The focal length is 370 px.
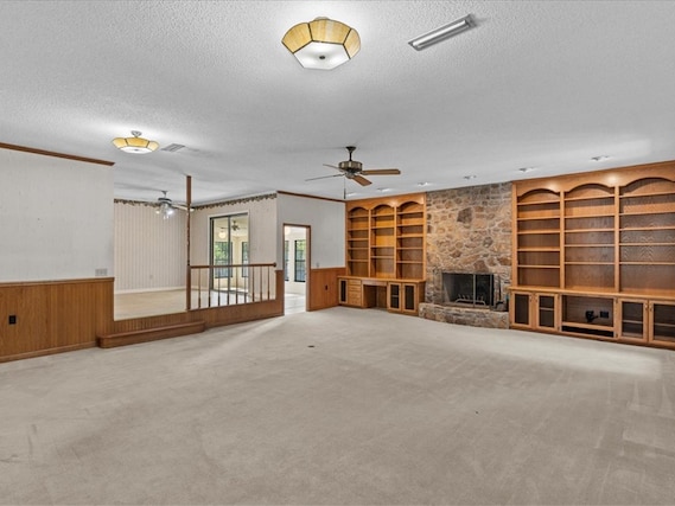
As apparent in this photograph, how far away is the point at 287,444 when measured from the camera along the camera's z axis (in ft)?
9.44

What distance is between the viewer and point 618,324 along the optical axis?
20.7ft

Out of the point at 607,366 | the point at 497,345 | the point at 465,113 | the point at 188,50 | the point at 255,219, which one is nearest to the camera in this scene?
the point at 188,50

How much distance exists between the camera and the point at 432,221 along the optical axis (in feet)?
29.4

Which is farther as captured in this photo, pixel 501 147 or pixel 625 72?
pixel 501 147

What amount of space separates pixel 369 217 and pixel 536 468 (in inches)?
315

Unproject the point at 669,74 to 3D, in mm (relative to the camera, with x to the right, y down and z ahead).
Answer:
(2648, -1432, 3103)

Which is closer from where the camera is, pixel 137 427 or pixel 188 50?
pixel 188 50

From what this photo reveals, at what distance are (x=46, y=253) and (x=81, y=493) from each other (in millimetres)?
4362

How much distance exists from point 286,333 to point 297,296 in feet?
16.6

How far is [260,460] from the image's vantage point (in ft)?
8.71

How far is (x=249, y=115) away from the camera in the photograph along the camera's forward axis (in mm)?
3906

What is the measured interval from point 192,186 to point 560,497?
26.3ft

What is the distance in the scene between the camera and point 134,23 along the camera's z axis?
229cm

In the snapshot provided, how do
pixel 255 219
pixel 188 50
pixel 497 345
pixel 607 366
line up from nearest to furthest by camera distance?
pixel 188 50
pixel 607 366
pixel 497 345
pixel 255 219

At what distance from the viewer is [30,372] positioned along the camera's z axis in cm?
451

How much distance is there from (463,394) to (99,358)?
4.82m

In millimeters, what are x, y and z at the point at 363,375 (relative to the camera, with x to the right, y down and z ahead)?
(309, 1480, 4552)

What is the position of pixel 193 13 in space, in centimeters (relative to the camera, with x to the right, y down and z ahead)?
(-86, -143, 221)

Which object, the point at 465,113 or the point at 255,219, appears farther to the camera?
the point at 255,219

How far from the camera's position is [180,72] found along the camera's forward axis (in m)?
2.95

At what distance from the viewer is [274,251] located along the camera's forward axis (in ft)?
28.8

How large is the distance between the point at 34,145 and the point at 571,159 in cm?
780
